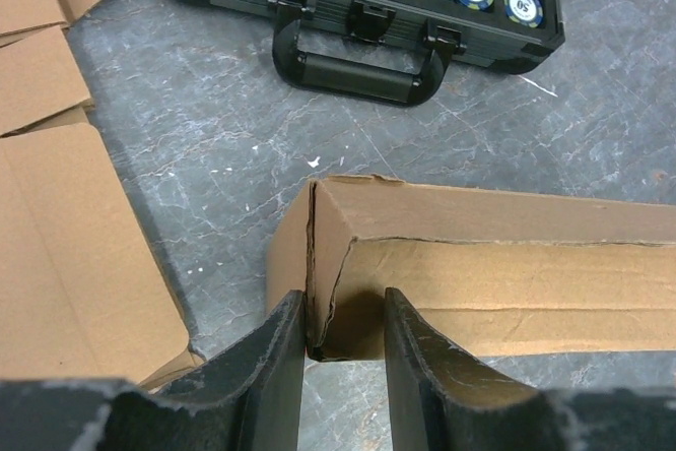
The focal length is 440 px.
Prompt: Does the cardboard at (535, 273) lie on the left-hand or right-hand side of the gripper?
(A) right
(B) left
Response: (A) right

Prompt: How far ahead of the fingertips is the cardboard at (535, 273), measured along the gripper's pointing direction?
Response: 11 mm

